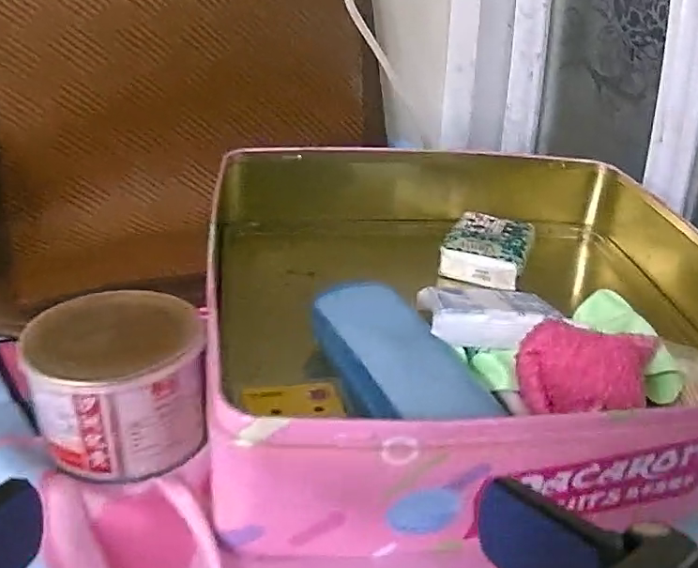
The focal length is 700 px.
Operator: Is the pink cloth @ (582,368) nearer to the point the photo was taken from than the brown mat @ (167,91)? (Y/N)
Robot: Y
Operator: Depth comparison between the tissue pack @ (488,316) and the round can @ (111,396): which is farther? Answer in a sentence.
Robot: Looking at the tissue pack @ (488,316) and the round can @ (111,396), the one further back is the tissue pack.
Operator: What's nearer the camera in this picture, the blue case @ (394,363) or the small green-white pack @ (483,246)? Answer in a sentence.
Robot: Weighing the blue case @ (394,363) against the small green-white pack @ (483,246) for camera distance, the nearer is the blue case.
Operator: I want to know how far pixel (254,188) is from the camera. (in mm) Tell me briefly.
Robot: The depth of pixel (254,188) is 491 millimetres.
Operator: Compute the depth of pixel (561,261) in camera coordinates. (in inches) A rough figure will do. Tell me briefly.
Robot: In camera coordinates, pixel (561,261) has a depth of 20 inches.
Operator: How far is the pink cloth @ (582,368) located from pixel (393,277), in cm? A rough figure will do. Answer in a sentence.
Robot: The distance separating the pink cloth @ (582,368) and pixel (393,277) is roughly 21 centimetres.
